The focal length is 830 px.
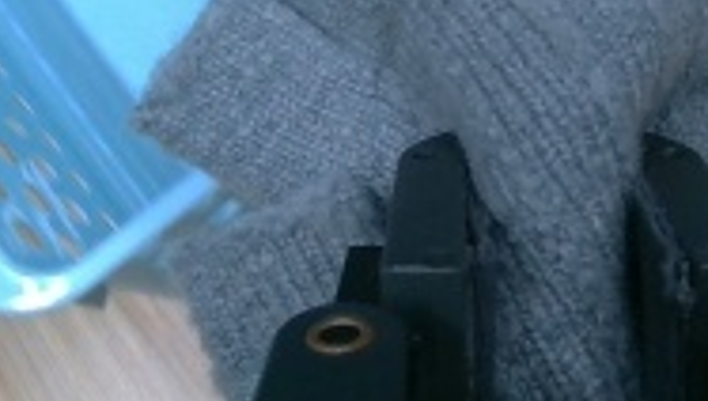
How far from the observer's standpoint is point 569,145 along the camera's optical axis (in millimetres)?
90

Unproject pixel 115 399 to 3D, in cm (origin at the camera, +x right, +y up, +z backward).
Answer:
(-6.5, -5.5, -24.4)

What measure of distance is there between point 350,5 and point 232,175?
0.112 feet

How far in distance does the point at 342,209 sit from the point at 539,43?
0.040 m

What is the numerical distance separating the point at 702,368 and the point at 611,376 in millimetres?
18

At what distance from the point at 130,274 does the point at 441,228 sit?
0.397 feet

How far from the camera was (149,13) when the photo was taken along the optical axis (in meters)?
0.270

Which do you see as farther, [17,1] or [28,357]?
[17,1]

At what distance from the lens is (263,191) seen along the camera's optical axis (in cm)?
13.7

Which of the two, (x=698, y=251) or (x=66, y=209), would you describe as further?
(x=66, y=209)

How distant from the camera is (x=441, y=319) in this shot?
0.076m

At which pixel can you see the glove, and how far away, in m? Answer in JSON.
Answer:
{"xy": [509, 69], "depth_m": 0.095}

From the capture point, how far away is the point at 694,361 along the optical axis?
0.073 metres

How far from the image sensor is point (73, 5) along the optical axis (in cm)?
27.6

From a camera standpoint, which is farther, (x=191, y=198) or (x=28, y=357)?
(x=28, y=357)

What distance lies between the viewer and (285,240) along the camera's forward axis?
0.399 ft

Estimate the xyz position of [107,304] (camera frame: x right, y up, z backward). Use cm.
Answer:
(-6.9, -2.9, -25.1)

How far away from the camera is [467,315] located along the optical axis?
0.254 ft
